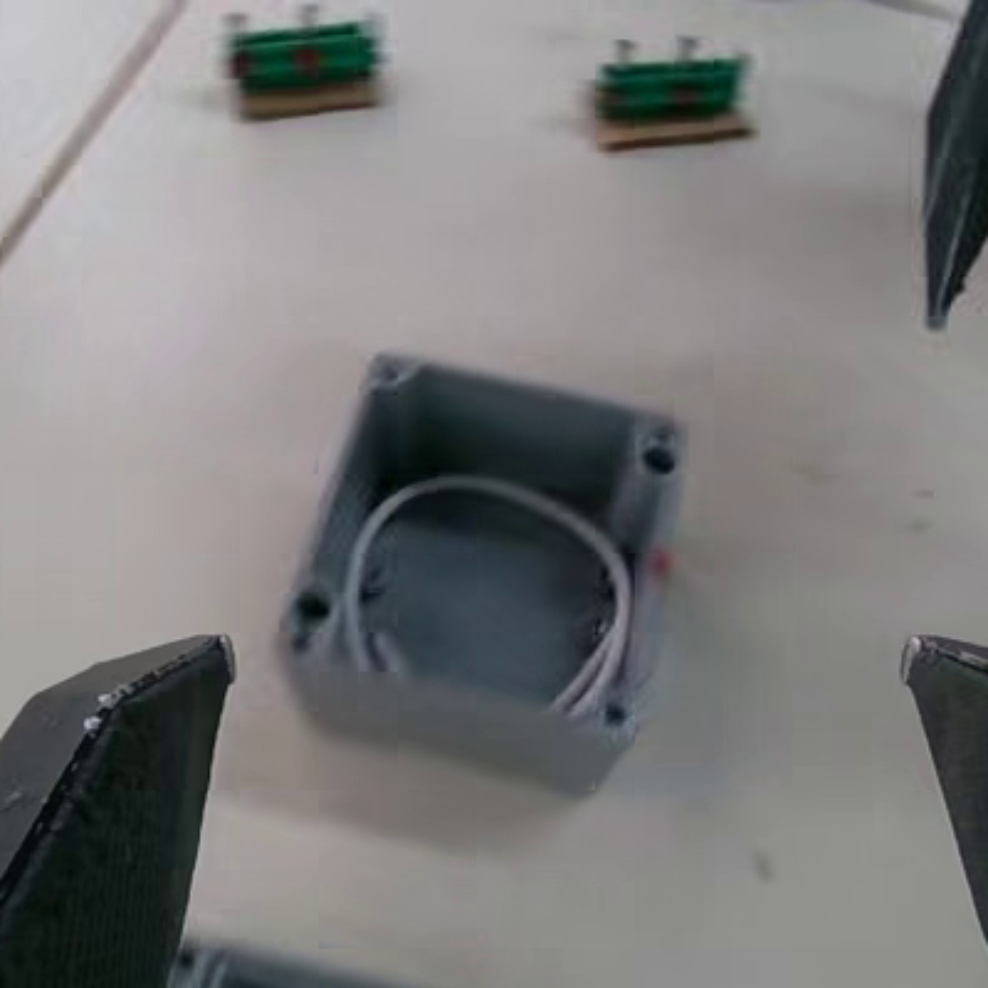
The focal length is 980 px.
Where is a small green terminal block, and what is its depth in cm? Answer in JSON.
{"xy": [309, 67], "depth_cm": 29.2}
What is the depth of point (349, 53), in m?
0.292
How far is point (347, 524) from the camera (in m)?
0.214
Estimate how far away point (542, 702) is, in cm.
22.0
